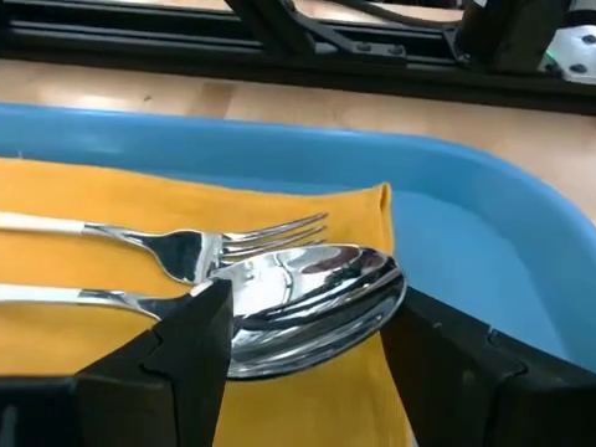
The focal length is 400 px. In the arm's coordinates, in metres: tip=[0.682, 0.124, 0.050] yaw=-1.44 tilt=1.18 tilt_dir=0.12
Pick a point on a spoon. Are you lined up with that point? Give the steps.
Spoon: pixel (317, 292)
Where the gripper would land if it went straight down: (303, 294)
Error right in the picture: about 0.003 m
Error up in the picture: about 0.000 m
Picture right, in the arm's axes = (cos(yaw), sin(yaw)) = (cos(-1.44), sin(-1.44)) = (0.130, -0.991)
Picture up, in the arm's axes = (-sin(yaw), cos(yaw)) = (0.991, 0.130)
Move = error right * picture right + error up * picture up = 0.003 * (0.130, -0.991) + 0.000 * (0.991, 0.130) = (0.000, -0.003) m
New position = tip + move = (0.682, 0.124) + (0.000, -0.003) = (0.682, 0.121) m
Length of the move = sqrt(0.000^2 + (-0.003)^2) = 0.003 m
Lined up (within 0.02 m)? 0.003 < 0.02, so yes
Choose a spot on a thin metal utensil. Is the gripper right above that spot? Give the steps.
Thin metal utensil: pixel (193, 252)
Where the gripper would land if it went straight down: (303, 294)
Error right in the picture: about -0.038 m
Error up in the picture: about 0.039 m
Picture right, in the arm's axes = (cos(yaw), sin(yaw)) = (cos(-1.44), sin(-1.44)) = (0.130, -0.991)
Picture up, in the arm's axes = (-sin(yaw), cos(yaw)) = (0.991, 0.130)
Move = error right * picture right + error up * picture up = -0.038 * (0.130, -0.991) + 0.039 * (0.991, 0.130) = (0.034, 0.043) m
New position = tip + move = (0.682, 0.124) + (0.034, 0.043) = (0.716, 0.167) m
Length of the move = sqrt(0.034^2 + 0.043^2) = 0.055 m
Lined up (within 0.02 m)? 0.055 >= 0.02, so no
